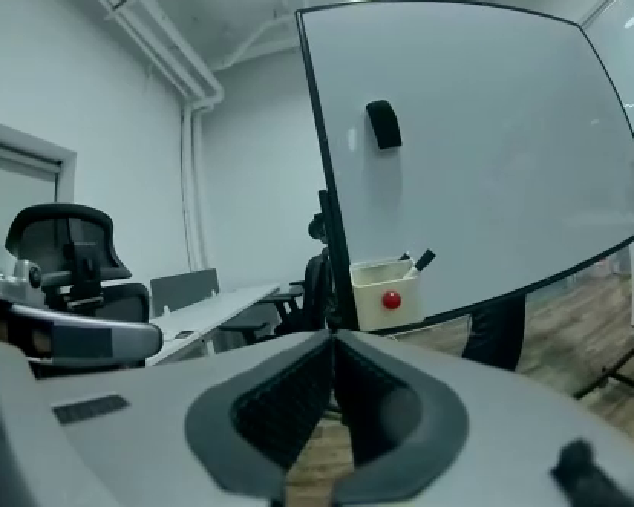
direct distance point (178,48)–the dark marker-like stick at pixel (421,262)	244 cm
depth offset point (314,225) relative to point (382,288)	85 cm
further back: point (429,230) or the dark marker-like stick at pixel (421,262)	point (429,230)
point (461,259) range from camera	45 cm
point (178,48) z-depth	137 cm
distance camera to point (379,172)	47 cm
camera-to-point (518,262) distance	43 cm
